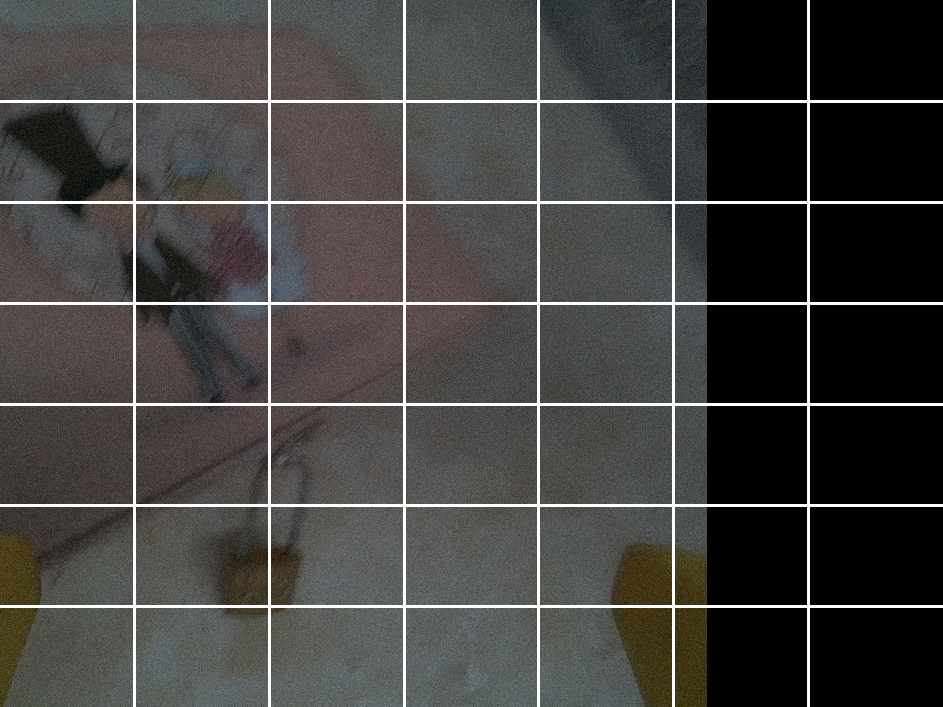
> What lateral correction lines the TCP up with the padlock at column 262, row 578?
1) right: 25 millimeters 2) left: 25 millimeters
2
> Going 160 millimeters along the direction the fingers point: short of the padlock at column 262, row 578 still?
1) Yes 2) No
2
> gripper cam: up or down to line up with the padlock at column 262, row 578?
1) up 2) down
2
